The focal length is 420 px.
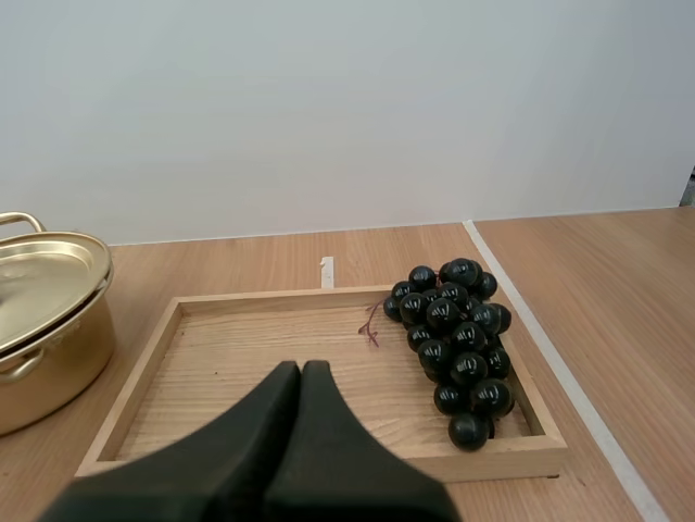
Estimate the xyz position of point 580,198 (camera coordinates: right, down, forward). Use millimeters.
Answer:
(267, -78, 489)

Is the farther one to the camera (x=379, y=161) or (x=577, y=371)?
(x=379, y=161)

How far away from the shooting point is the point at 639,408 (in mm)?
266

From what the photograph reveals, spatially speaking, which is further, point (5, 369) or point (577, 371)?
point (577, 371)

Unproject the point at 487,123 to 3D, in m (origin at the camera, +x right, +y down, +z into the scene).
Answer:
(0.140, -0.147, 0.436)

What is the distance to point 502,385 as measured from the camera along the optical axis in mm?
224

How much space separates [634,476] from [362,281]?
0.249 meters

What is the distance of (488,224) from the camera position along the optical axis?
1.606ft

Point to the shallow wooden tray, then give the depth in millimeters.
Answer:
(248, 353), 316 millimeters

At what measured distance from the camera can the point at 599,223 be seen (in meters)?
0.477

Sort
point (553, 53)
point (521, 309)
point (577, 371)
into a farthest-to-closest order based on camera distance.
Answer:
point (553, 53), point (521, 309), point (577, 371)

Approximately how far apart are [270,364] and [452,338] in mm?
132

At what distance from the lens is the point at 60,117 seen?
41.4 cm

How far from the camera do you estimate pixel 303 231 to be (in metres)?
0.496

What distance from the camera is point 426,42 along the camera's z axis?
1.282 feet

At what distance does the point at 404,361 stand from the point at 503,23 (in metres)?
0.320

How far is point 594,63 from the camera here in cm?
40.8

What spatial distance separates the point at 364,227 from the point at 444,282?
0.190 metres
